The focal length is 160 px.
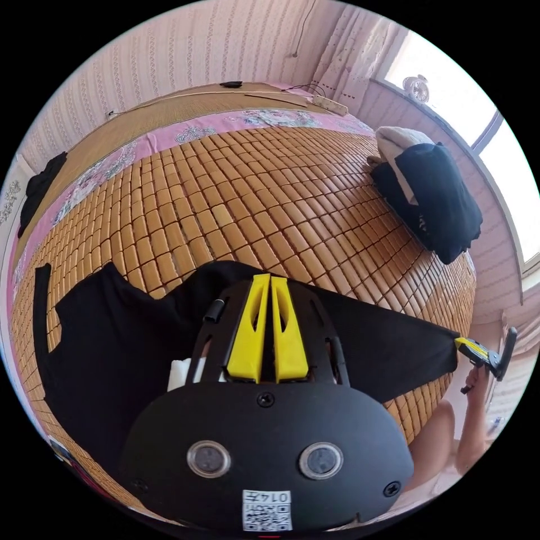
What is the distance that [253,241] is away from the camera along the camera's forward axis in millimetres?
212

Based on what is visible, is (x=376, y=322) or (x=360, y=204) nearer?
(x=376, y=322)

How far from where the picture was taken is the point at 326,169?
0.298 meters

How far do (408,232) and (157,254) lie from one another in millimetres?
520

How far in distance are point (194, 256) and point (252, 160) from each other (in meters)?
0.230

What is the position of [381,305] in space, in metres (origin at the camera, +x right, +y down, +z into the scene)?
(0.175, 0.049, 0.217)

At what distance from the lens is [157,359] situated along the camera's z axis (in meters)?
0.147

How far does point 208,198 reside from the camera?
0.730 ft

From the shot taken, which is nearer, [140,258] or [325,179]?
[140,258]

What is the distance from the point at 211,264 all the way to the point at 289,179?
216mm

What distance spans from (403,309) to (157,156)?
607mm

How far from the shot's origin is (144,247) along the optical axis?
7.22 inches

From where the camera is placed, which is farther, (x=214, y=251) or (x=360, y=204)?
(x=360, y=204)

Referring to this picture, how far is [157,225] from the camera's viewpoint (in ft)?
0.643

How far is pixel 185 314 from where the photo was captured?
6.28 inches

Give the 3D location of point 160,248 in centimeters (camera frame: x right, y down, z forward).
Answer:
(-15.7, -3.7, 18.8)

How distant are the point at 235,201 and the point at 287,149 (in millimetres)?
224

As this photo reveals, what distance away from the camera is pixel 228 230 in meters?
0.211

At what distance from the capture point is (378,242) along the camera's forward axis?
25.9 cm

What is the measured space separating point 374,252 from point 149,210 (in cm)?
39.4

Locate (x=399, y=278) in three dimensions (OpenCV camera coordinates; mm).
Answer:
(241, 6, 244)
